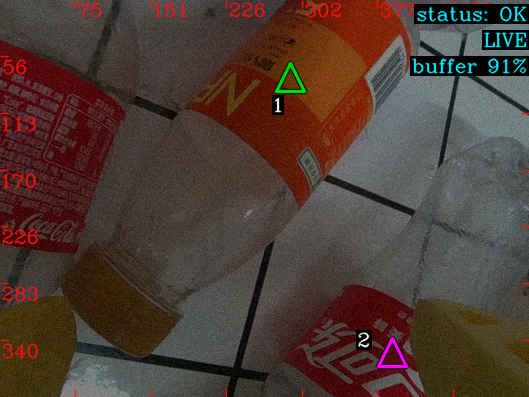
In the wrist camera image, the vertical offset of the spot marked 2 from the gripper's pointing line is 56 mm down.
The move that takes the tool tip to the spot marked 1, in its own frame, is 16 mm right, 40 mm up and 65 mm forward.
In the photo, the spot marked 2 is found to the right of the gripper.
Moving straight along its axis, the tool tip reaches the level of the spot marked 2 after 36 mm.
